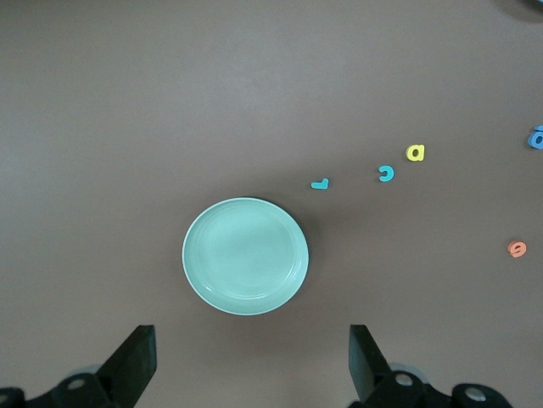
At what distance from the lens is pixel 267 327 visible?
1.889 ft

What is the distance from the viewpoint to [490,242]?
1.765 feet

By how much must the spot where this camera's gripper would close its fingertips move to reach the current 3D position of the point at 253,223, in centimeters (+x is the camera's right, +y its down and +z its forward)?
(-2.3, -3.8, 36.0)

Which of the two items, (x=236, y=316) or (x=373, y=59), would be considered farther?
(x=236, y=316)

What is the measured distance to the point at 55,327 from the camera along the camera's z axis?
574 mm

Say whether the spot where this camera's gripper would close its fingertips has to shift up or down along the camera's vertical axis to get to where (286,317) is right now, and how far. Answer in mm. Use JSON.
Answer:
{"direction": "down", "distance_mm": 129}

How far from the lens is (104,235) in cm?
53.3

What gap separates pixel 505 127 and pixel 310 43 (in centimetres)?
31.9

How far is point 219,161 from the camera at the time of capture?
50.5 cm

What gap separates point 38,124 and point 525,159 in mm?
745

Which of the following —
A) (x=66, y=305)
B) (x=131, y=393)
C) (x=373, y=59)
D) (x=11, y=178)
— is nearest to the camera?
(x=131, y=393)

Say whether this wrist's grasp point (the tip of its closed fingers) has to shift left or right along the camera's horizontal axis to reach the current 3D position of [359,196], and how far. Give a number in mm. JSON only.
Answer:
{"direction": "right", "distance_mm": 145}

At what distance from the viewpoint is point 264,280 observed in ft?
1.796

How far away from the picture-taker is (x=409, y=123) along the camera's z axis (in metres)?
0.492

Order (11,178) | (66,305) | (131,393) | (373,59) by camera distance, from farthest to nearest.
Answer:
(66,305) > (11,178) > (373,59) > (131,393)

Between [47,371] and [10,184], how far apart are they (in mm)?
345

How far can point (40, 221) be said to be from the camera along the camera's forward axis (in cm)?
52.7

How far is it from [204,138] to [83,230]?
251mm

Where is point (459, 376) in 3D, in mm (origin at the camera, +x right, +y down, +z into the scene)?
(342, 312, 601)

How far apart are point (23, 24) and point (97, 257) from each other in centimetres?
35.3

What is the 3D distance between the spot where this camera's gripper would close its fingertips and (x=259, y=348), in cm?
46.3

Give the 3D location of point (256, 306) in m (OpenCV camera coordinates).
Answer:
(-0.029, 0.163, 0.543)

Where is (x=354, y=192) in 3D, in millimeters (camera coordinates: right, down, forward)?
(126, -24, 518)

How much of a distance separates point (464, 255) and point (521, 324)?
0.581 ft

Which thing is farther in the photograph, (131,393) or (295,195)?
(295,195)

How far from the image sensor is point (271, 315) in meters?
0.570
